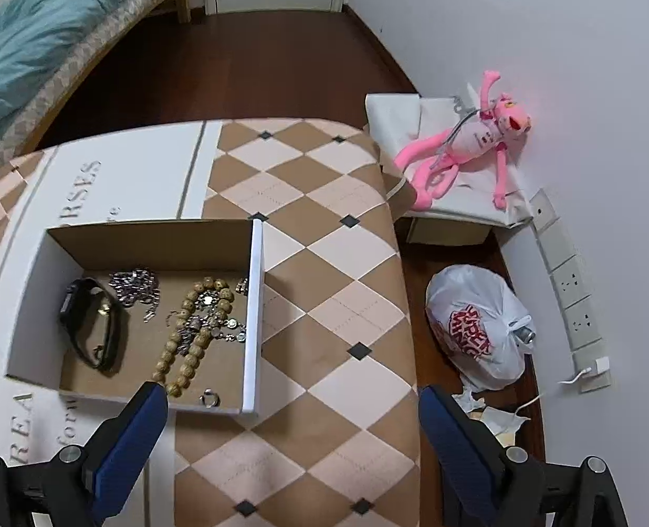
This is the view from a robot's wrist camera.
**Question:** farther from camera: pixel x=544, y=270 than pixel x=462, y=491? Reply YES or NO.
**Answer:** YES

**Question:** How far is pixel x=59, y=413 from me, looking through this camera, in centimeters?
**Answer:** 17.7

**Question:** distance from camera to pixel x=492, y=461, in centimeters?
**Answer:** 6.3

**Question:** How far back from the lens is pixel x=237, y=300, in centimeters?
**Answer:** 24.7

